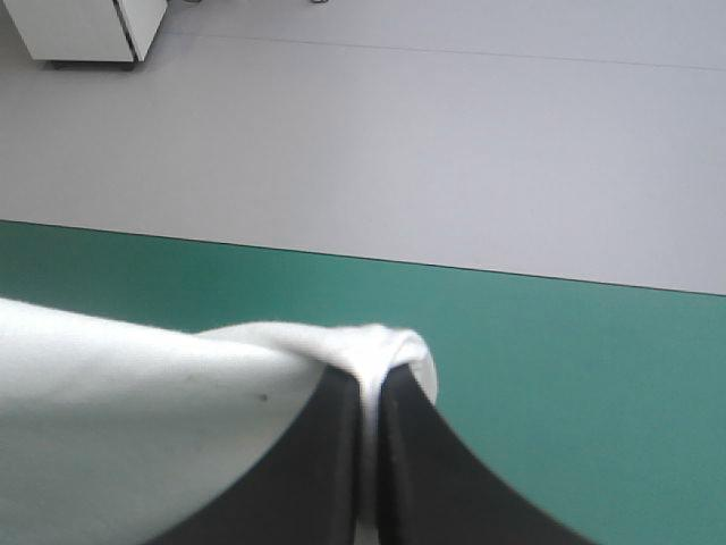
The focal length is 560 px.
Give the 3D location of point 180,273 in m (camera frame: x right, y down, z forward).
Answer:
(-0.193, 0.028, 0.600)

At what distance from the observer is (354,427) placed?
0.303 feet

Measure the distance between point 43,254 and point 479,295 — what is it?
0.47 m

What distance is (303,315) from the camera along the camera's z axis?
1.859 feet

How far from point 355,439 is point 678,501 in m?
0.47

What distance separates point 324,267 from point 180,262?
0.512ft

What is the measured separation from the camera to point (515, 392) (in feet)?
1.68

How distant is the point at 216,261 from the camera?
2.003ft

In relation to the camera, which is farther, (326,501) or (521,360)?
(521,360)

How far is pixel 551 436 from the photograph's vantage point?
1.600ft

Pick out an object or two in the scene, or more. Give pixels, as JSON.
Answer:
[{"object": "T-shirt", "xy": [125, 420]}]

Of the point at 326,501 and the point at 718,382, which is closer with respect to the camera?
the point at 326,501

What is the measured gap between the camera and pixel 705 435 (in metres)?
0.49

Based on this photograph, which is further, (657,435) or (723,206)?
(723,206)

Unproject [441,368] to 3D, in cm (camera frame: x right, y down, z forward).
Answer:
(7.6, 11.5, 52.9)

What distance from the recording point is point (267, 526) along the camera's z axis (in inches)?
2.43

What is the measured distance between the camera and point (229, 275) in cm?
59.8

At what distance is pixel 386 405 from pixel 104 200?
25.95 inches
